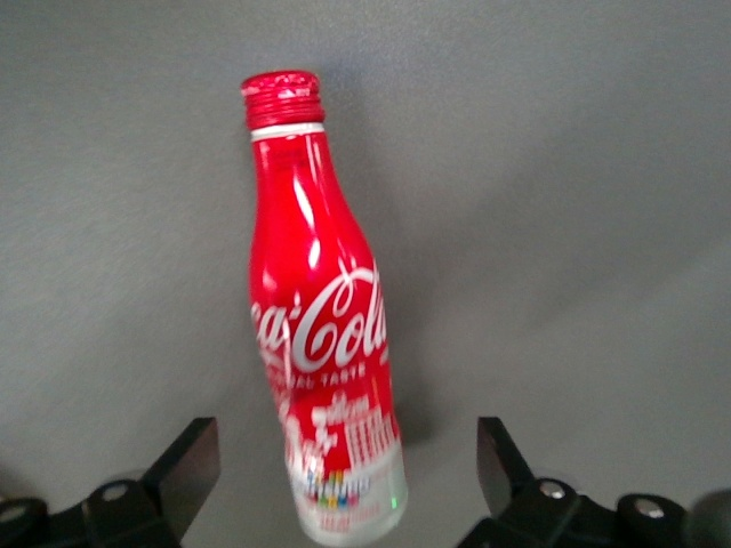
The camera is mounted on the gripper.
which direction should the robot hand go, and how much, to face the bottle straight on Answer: 0.8 cm left, 4.0 cm up
